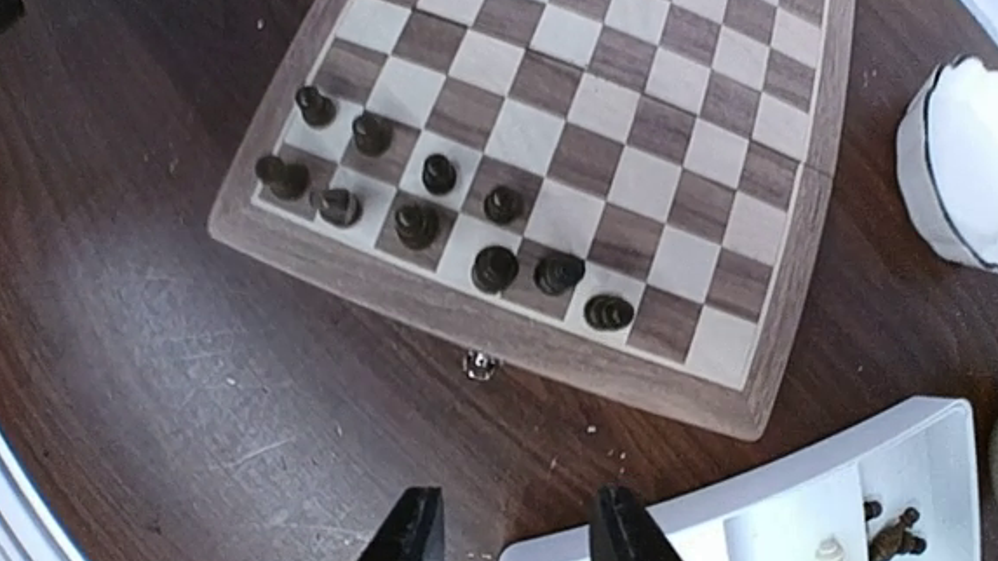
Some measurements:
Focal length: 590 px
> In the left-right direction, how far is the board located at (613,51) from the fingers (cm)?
right 5.1 cm
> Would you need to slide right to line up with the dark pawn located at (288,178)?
no
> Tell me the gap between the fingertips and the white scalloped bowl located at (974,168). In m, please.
0.394 m
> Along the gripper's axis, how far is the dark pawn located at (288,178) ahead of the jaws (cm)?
16.9 cm
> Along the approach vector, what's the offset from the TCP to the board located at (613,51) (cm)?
23.3 cm
